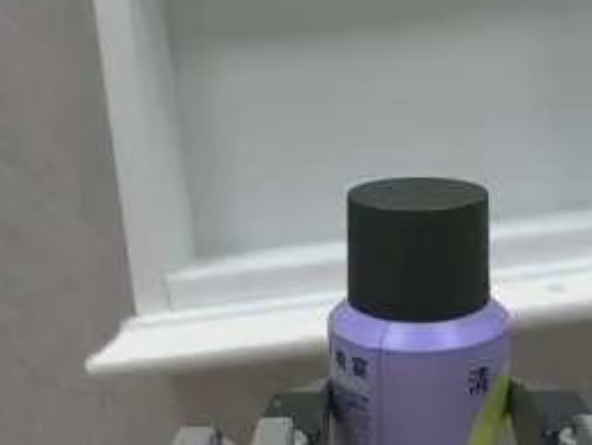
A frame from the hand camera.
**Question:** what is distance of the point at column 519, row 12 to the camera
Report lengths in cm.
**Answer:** 52.1 cm

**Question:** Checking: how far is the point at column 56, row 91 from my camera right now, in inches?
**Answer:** 21.7 in

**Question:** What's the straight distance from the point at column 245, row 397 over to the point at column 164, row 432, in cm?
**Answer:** 5.4 cm

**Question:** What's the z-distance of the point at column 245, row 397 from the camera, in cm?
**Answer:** 54.8 cm

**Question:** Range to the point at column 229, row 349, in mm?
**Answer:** 432 mm

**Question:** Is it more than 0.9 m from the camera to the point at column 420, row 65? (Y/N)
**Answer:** N

